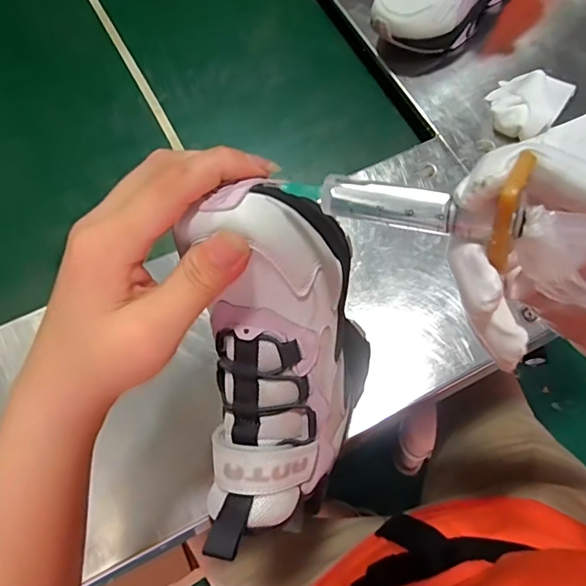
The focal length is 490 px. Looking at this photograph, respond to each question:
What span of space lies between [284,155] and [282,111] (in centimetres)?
5.9

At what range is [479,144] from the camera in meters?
0.499

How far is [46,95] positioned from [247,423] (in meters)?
0.896

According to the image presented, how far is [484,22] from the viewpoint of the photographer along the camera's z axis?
57.0cm

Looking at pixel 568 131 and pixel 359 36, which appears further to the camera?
pixel 359 36

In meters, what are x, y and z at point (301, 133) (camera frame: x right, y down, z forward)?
(0.012, -0.188, 0.569)

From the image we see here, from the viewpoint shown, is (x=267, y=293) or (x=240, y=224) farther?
(x=267, y=293)

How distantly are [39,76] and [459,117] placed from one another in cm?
77.5

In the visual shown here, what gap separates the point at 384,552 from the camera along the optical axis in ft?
1.462

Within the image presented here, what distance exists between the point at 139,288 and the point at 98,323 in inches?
0.87

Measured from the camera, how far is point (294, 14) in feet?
2.152

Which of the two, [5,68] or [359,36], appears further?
[5,68]

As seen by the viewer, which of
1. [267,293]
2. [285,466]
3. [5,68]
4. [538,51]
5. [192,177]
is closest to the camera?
[192,177]

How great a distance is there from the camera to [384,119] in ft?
1.861

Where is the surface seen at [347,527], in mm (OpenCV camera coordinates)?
(66, 275, 577)

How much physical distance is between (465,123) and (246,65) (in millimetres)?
289

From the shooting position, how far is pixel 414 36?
52.8 centimetres

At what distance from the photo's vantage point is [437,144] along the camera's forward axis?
1.655 feet

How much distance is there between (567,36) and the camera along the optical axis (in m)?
0.535

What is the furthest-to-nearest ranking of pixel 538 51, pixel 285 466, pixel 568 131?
pixel 538 51 > pixel 568 131 > pixel 285 466

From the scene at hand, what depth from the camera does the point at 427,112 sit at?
0.525 meters

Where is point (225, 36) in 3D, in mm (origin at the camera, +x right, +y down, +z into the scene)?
(-87, -343, 654)

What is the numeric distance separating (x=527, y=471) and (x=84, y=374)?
49.5 centimetres
